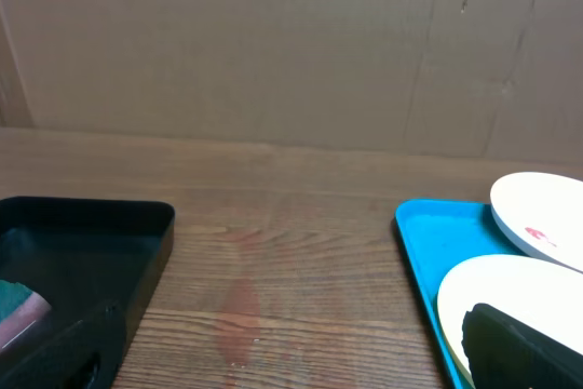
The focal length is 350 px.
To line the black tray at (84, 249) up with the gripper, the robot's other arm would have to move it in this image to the right.
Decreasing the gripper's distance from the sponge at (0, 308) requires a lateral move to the left.
